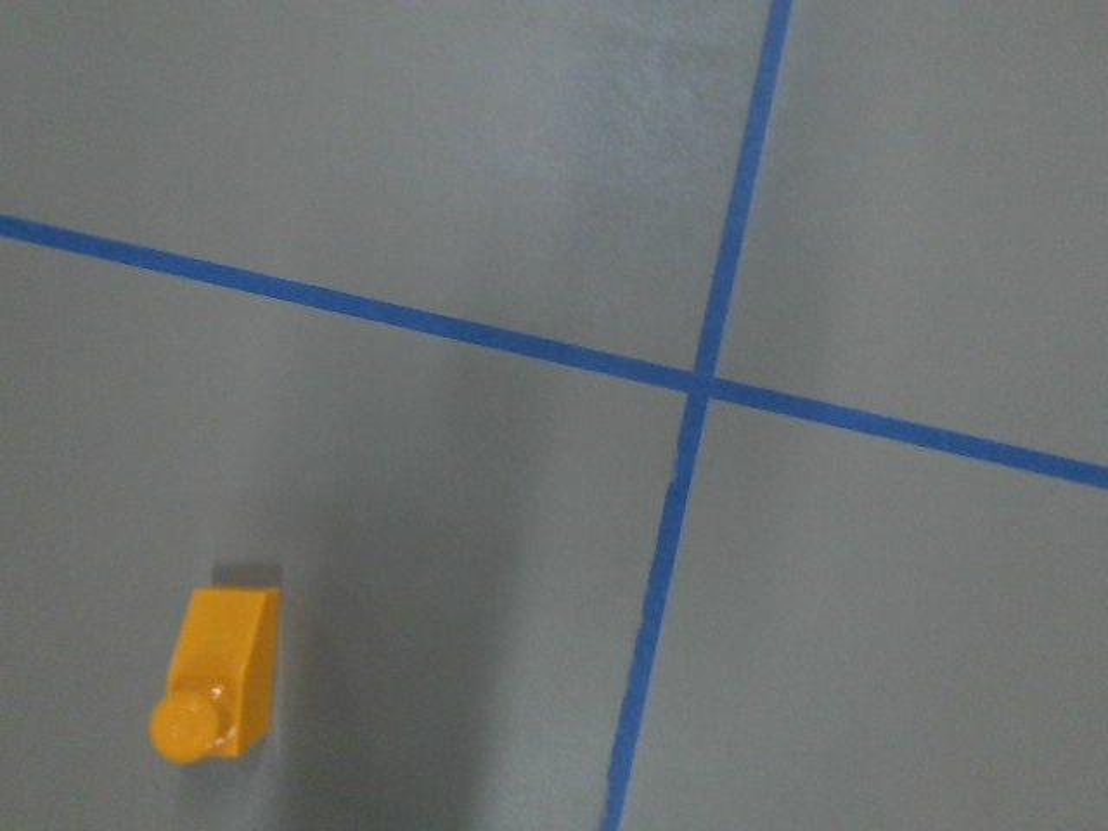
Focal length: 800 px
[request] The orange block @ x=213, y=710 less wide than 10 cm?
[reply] Yes.
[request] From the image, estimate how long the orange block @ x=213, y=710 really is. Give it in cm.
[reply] around 6.8 cm
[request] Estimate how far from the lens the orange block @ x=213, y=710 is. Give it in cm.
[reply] Somewhere near 30.4 cm.
